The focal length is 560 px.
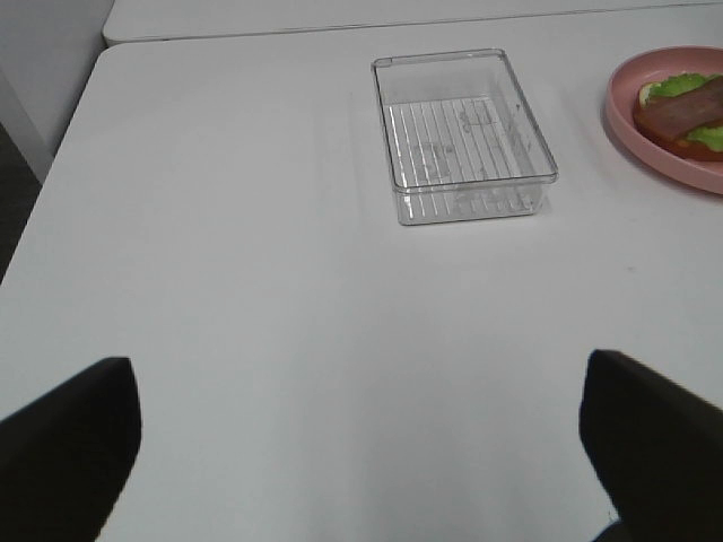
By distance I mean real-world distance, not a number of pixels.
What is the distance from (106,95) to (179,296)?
301 millimetres

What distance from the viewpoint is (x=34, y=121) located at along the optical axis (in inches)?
21.45

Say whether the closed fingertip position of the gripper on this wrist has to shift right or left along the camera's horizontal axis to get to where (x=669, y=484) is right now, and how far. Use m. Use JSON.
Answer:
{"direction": "right", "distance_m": 0.051}

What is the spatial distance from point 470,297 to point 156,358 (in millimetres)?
238

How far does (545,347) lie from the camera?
402mm

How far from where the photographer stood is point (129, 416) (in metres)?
0.116

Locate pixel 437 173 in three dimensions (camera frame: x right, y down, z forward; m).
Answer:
(0.073, -0.068, 0.522)

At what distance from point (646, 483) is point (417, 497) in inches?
10.37

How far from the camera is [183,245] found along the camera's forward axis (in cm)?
47.3

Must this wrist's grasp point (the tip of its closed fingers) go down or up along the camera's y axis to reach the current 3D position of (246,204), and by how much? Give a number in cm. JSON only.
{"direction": "up", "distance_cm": 6.9}

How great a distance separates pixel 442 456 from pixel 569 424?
0.286ft

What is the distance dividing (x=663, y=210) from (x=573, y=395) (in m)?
0.206

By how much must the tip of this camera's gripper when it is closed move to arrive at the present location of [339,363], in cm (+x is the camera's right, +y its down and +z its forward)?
(-1.4, 5.2, 27.7)

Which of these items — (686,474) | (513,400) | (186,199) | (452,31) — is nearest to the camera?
(686,474)

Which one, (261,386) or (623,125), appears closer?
(261,386)

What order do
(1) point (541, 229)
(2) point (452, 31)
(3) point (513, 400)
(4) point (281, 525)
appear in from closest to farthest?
1. (4) point (281, 525)
2. (3) point (513, 400)
3. (1) point (541, 229)
4. (2) point (452, 31)

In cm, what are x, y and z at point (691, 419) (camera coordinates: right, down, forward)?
(5.2, 2.7, 8.9)

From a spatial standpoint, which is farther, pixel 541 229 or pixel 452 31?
pixel 452 31

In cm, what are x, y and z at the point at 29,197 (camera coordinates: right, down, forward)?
(-33.6, -5.0, 57.3)

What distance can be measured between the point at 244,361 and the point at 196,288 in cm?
8.1

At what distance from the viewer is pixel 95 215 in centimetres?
49.9

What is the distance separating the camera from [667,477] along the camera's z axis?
9.3 cm

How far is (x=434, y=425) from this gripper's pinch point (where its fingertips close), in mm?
265

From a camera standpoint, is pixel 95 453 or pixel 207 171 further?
pixel 207 171

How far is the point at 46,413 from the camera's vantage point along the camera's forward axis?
91 mm

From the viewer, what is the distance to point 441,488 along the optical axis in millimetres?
341

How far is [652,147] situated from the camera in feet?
1.633
